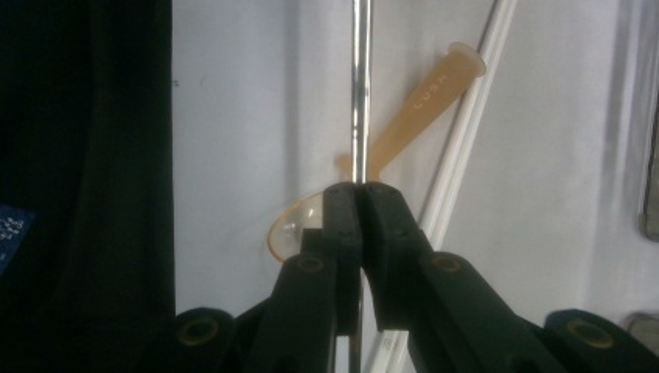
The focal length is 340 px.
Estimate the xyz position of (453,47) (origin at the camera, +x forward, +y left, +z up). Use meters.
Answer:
(0.165, -0.061, 0.068)

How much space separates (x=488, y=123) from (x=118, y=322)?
21.6 cm

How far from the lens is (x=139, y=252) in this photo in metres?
0.17

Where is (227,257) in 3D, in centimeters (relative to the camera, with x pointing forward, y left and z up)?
(16.6, 5.0, -3.5)

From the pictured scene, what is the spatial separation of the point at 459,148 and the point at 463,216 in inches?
1.39

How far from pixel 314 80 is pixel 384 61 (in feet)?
0.12

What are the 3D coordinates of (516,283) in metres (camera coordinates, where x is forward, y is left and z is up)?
(0.179, -0.100, -0.052)

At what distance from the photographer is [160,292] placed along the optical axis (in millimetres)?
168

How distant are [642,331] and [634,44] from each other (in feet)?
0.49

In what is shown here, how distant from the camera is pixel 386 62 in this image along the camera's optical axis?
164mm

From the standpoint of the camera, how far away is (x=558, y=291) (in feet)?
0.59

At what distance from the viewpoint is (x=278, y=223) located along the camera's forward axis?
0.545ft

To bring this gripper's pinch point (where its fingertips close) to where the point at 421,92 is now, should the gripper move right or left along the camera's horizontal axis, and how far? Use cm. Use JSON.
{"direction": "right", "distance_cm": 3.4}

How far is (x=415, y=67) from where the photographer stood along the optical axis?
0.544 feet

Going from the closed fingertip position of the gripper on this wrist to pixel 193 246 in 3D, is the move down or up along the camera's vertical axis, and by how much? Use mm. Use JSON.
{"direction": "down", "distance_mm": 23}

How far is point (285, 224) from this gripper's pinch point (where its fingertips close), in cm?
6.4

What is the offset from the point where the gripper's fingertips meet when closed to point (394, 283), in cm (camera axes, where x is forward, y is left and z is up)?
(-4.0, -0.5, -1.4)

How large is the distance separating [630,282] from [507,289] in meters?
0.07

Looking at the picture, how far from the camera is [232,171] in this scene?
0.16 metres

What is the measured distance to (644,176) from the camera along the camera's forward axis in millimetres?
179

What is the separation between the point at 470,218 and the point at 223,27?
0.504 ft

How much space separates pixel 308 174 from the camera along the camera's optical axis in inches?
6.53
